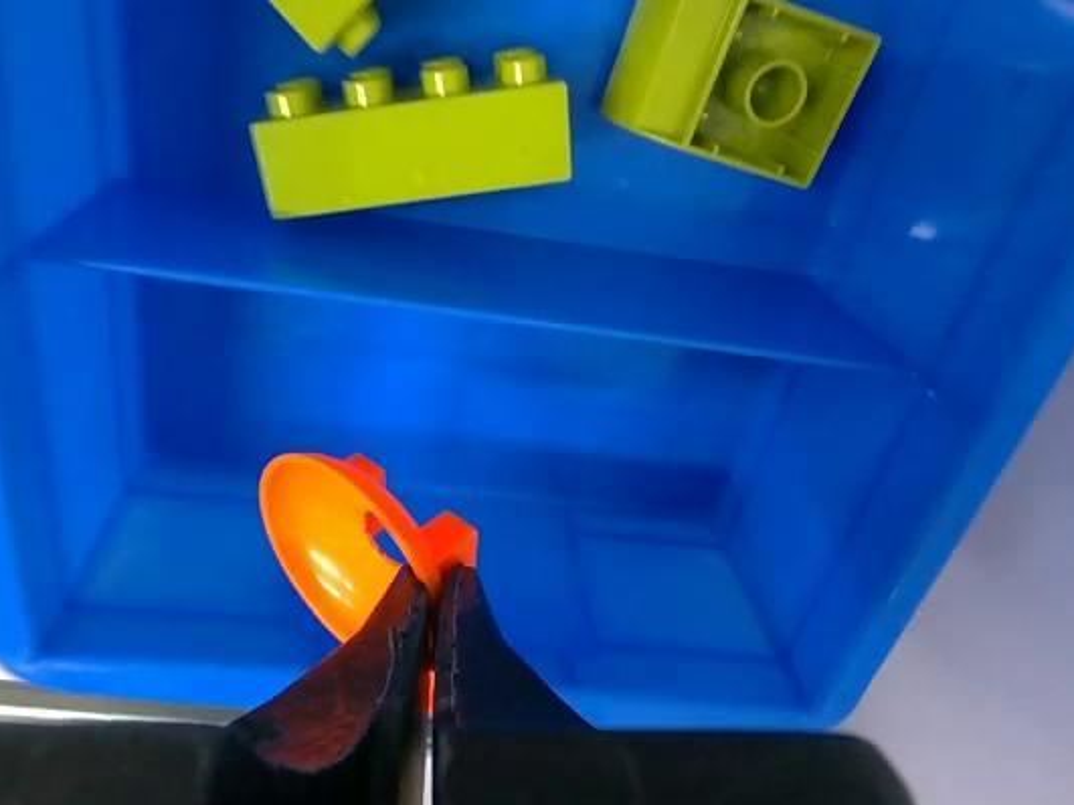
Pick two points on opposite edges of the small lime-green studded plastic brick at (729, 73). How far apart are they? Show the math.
Physical size ~ 5.0 cm
Edge pixels: (626, 38), (844, 113)
Apparent size = sqrt((844 - 626)**2 + (113 - 38)**2) = 231 px
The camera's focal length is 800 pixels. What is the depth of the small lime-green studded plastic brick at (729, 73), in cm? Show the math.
Distance from the camera = focal length * physical size / apparent size = 800 * 5.0 / 231 = 17.3 cm
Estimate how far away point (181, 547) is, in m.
0.207
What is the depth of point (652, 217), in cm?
20.3
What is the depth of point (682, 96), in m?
0.168
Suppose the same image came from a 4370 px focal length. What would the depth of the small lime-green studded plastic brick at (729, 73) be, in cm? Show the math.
Distance from the camera = focal length * physical size / apparent size = 4370 * 5.0 / 231 = 94.6 cm
